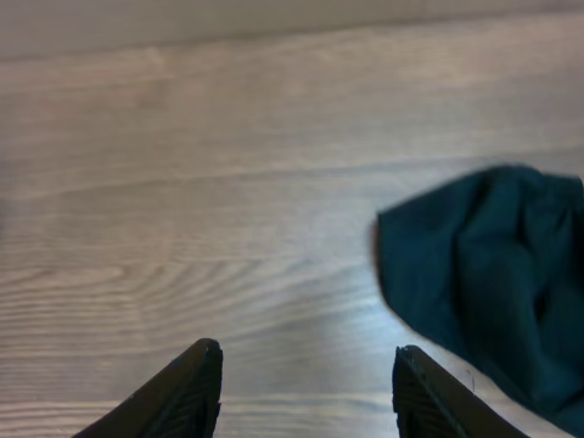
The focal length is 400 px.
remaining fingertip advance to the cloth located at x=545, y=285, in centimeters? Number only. 21.6
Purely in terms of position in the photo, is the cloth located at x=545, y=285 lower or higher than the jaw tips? higher
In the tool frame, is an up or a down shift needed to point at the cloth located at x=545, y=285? down
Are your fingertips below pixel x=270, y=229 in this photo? yes
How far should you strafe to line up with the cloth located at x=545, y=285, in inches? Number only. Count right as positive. 8.2
